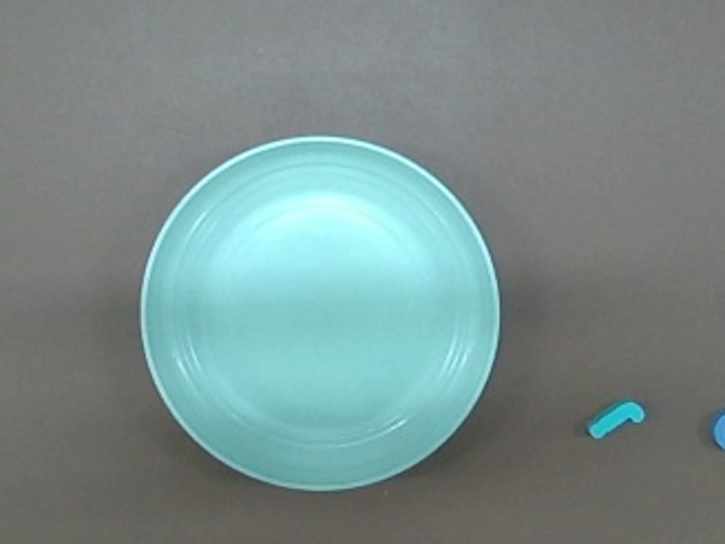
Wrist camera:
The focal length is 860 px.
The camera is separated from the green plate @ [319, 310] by 49.4 centimeters.
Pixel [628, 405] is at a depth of 50.2 centimeters.
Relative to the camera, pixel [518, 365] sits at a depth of 50.4 centimeters.
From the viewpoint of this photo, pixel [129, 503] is 51.1 centimeters away.
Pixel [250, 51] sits 47.8 centimeters from the camera.
